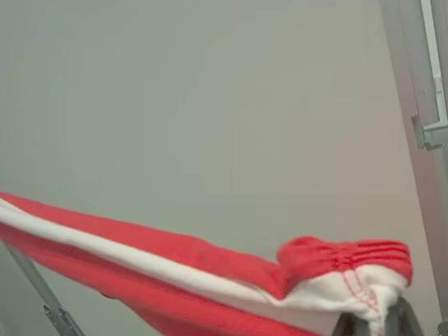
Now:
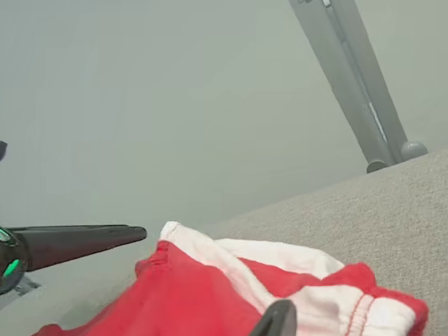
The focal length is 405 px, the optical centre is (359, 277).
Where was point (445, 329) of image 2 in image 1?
out of view
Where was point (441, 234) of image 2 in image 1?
out of view
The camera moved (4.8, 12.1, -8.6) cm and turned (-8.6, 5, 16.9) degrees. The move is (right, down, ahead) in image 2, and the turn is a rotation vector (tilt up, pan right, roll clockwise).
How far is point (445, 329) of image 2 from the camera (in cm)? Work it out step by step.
In image 1: out of view, so can't triangulate
Estimated depth ≈ 17.2 cm
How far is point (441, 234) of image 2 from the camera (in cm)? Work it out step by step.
In image 1: out of view, so can't triangulate
Estimated depth ≈ 21.9 cm
